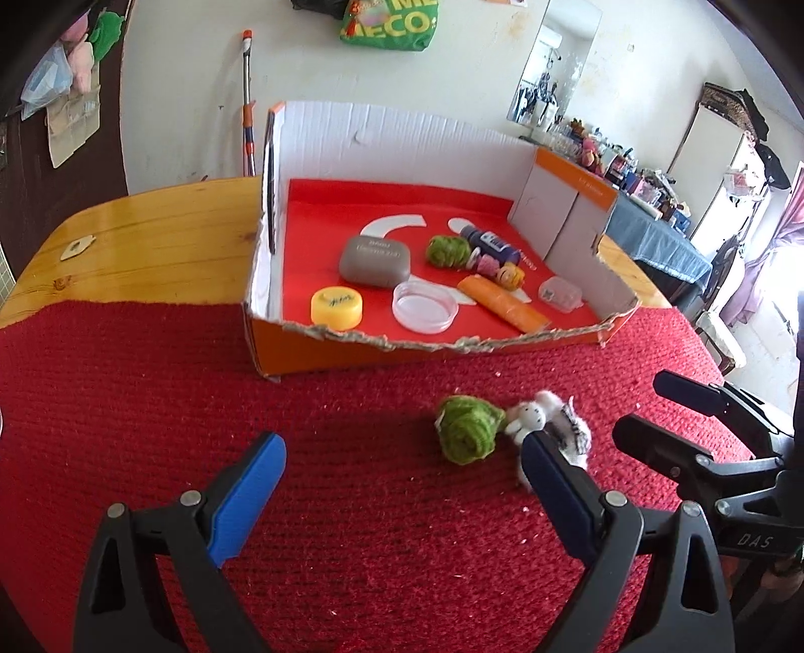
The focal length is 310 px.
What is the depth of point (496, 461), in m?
0.15
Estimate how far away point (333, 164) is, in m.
0.25
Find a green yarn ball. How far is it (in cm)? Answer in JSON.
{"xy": [468, 430], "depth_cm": 13.0}
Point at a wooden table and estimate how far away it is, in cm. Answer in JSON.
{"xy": [151, 251], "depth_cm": 20.2}
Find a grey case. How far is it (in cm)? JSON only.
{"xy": [375, 261], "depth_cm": 20.1}
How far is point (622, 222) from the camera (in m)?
0.80
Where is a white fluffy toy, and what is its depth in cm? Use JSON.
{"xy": [548, 422], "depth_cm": 15.8}
